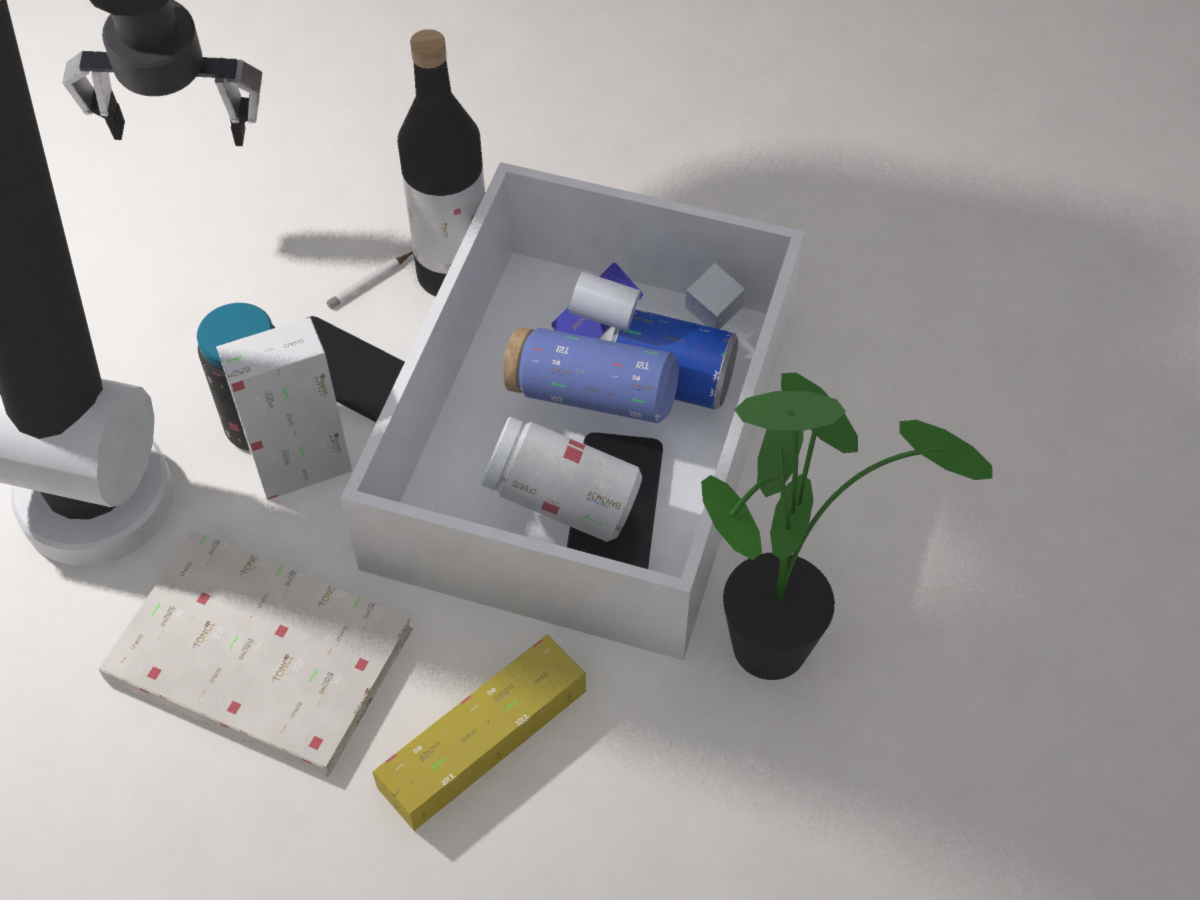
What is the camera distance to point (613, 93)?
1762mm

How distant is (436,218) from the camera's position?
1.500 metres

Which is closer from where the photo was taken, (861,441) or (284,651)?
(284,651)

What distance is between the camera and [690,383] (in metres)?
1.472

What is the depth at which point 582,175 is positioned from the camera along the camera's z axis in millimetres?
1693

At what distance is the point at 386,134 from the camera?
172.7cm

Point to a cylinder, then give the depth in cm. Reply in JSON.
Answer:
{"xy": [604, 301], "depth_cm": 144.8}

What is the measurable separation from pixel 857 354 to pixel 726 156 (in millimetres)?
290

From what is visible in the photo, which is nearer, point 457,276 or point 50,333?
point 50,333

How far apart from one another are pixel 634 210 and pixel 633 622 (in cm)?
41.2

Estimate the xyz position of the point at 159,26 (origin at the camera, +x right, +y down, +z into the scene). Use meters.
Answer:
(-0.362, -0.348, 1.315)

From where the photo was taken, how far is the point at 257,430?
138.0cm

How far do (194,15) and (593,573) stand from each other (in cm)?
92.3

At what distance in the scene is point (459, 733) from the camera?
129.8 centimetres

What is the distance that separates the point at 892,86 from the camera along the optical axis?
1.768m

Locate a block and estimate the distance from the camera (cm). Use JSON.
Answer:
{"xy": [715, 297], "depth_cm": 148.7}

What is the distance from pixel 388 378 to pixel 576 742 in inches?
16.28

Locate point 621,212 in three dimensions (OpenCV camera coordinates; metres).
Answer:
(0.021, -0.227, 1.529)

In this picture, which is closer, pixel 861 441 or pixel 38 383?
pixel 38 383
